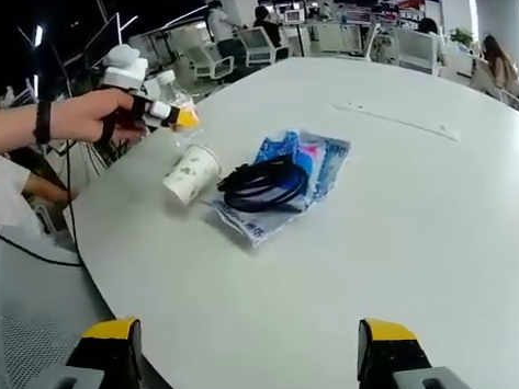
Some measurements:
Query: Check whether the cup measures more than 20 mm from side to side. (Y/N)
Result: Y
Query: Say the depth of the cup. Report lengths in millimeters. Tell me briefly.
Result: Roughly 318 mm.
Query: How far does the cup extend at its longest? Report lengths in millimeters. Tell me briefly.
Result: Looks like 81 mm.
